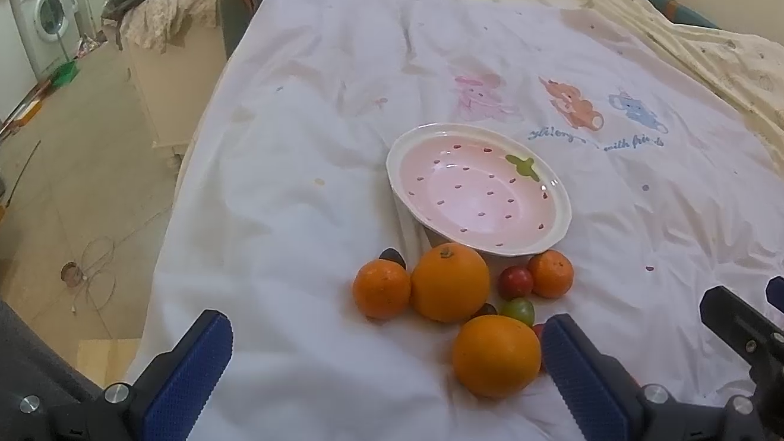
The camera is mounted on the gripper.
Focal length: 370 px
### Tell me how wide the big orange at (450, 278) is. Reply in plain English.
The big orange at (450, 278) has a width of 59 mm.

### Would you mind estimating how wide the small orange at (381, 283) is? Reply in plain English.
The real-world width of the small orange at (381, 283) is close to 42 mm.

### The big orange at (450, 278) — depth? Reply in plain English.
Along the camera's viewing axis, the big orange at (450, 278) is 257 mm out.

